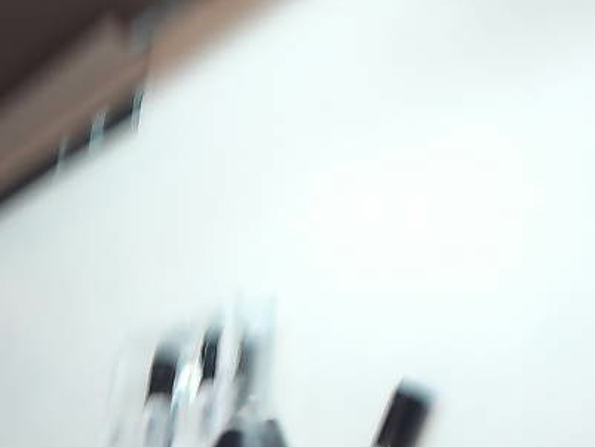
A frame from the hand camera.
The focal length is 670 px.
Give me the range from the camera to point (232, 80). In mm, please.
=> Roughly 566 mm.
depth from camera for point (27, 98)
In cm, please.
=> Close to 75.3 cm.
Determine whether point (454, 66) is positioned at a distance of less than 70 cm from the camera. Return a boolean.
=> true
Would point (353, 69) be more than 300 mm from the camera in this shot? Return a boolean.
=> true
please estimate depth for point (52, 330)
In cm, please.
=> I'd estimate 57.3 cm.
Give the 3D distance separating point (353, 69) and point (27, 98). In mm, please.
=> Best guess: 448 mm.
